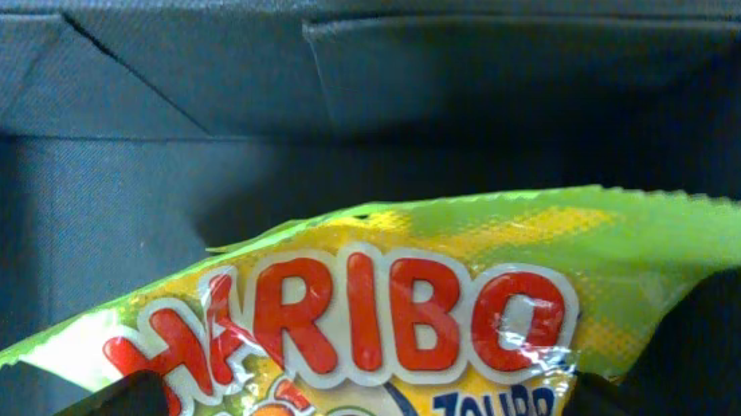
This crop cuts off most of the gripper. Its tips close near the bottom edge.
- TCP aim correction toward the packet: Right 0.1 cm and up 1.8 cm.
